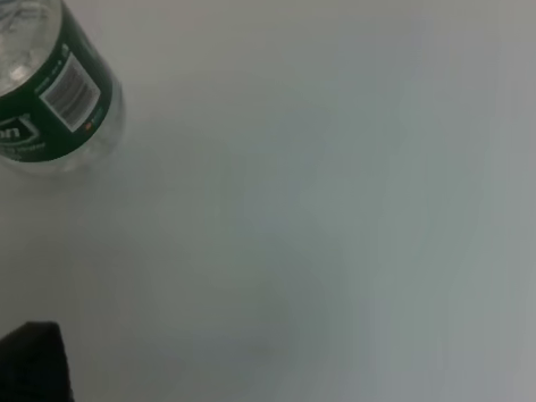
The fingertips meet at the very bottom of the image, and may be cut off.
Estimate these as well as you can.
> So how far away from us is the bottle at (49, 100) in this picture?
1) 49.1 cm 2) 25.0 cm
2) 25.0 cm
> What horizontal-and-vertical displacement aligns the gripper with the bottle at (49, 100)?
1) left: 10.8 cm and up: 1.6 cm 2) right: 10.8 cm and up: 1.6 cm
1) left: 10.8 cm and up: 1.6 cm
